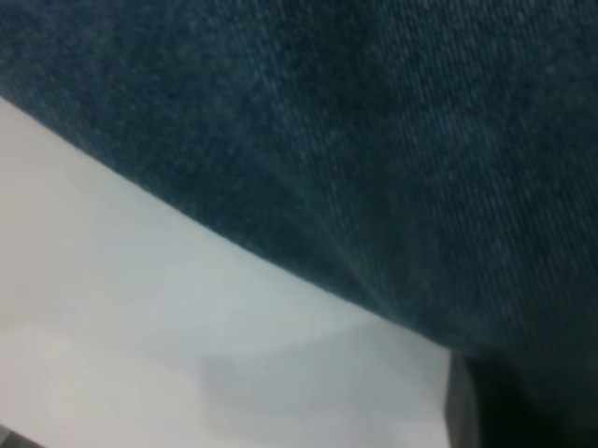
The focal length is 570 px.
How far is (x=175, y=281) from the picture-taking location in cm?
11.6

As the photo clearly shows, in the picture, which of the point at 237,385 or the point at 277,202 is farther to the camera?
the point at 237,385

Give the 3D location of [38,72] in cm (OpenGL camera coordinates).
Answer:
(-4.3, 2.6, -9.7)

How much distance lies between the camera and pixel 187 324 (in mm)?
119

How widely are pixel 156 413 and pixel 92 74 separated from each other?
0.245 ft

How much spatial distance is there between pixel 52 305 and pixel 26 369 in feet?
0.061

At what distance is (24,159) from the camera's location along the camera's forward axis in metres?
0.107

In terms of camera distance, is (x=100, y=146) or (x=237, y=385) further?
(x=237, y=385)

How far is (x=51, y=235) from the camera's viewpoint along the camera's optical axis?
0.370ft

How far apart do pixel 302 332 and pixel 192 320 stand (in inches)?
0.91

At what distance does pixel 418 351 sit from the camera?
119 mm

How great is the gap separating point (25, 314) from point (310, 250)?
2.45 inches

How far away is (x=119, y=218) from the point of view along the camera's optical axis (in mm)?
111

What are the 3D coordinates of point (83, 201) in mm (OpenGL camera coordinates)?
(-40, 5, -110)

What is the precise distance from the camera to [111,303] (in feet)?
0.388

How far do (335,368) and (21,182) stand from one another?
0.073m

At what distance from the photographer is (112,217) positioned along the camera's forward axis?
111 millimetres

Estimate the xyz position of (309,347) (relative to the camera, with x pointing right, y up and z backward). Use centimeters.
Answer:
(0.3, -2.5, -12.0)

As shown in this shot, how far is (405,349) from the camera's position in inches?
4.68

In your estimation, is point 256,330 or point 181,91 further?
point 256,330

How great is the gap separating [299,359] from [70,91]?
0.069 metres
